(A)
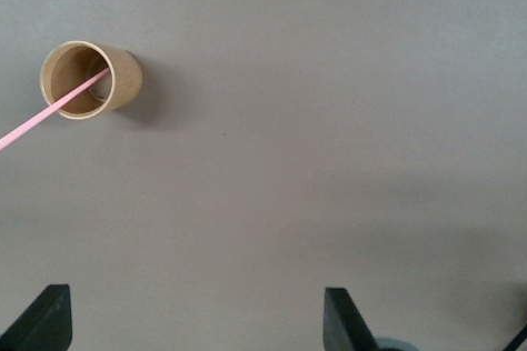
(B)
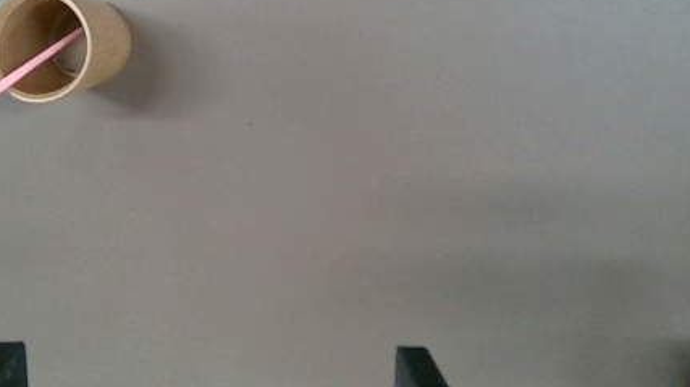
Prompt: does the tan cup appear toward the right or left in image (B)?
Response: left

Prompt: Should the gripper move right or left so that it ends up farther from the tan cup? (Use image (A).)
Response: right

